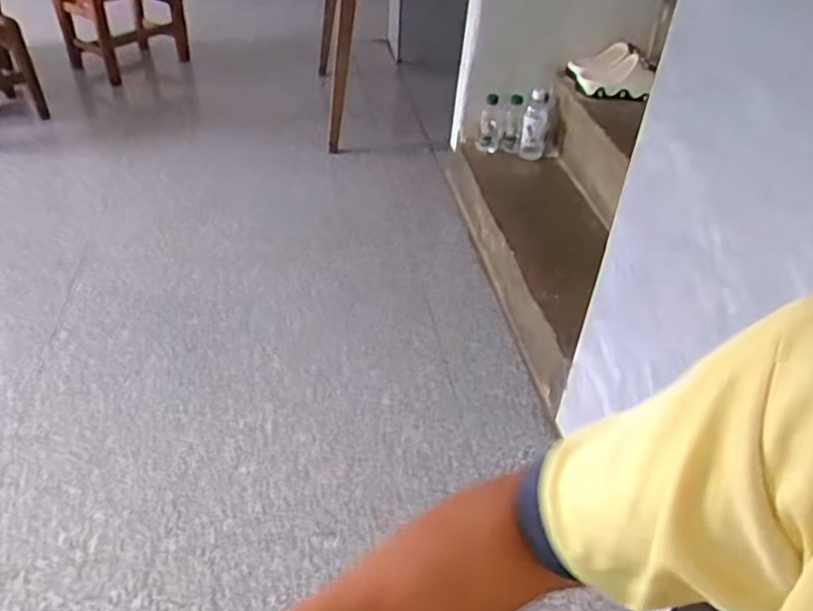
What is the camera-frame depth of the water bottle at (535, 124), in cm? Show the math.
Edges: (539, 88), (530, 160)
Actual span across the view ≈ 19.7 cm
Span in the image = sqrt((539 - 530)^2 + (160 - 88)^2) = 73 px
Focal length ≈ 660 px
Distance = focal length * actual span / span in the image = 660 * 19.7 / 73 = 178.1 cm
